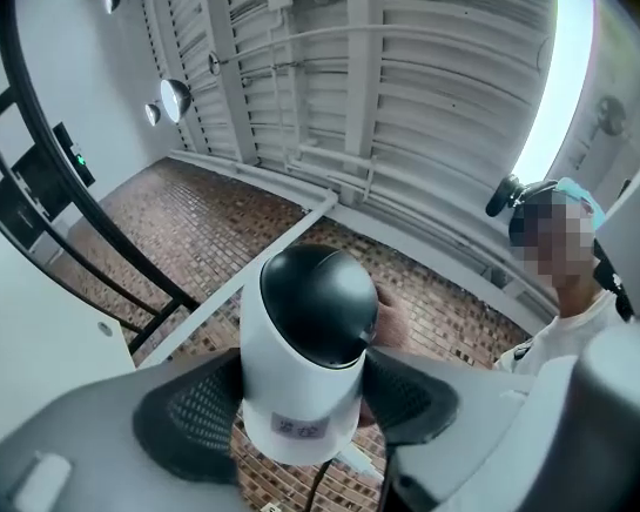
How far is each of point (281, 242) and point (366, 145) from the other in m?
1.187

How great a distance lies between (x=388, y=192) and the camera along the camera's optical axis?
141.6 centimetres

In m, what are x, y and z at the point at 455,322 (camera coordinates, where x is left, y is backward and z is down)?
(-1.004, -1.109, 0.475)

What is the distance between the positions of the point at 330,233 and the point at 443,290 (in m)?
1.073

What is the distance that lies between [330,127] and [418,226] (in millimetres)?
1392

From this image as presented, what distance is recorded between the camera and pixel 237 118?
6.536ft

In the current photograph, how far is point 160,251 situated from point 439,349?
263.1cm

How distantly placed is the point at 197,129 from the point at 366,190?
3980mm

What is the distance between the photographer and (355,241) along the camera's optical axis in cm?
157.4

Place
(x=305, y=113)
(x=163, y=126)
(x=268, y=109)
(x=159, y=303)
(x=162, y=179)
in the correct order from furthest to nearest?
(x=163, y=126) → (x=162, y=179) → (x=268, y=109) → (x=305, y=113) → (x=159, y=303)

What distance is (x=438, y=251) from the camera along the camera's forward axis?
151.5 cm

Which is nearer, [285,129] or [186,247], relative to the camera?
[186,247]

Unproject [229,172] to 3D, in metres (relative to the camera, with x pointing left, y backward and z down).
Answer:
(1.390, -2.442, -1.337)

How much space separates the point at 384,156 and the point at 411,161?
10.59 inches

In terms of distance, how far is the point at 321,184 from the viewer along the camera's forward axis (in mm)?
2047

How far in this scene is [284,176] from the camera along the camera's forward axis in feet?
6.463

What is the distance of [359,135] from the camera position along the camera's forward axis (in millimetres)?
1318

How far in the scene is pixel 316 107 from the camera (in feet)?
5.216

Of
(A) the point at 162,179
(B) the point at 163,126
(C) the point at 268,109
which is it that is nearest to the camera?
(C) the point at 268,109

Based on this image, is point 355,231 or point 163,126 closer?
point 355,231

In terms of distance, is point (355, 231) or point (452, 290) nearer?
point (452, 290)

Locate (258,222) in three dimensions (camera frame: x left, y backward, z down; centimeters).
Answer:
(61.5, -172.4, -34.5)

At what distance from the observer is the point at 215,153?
3278mm
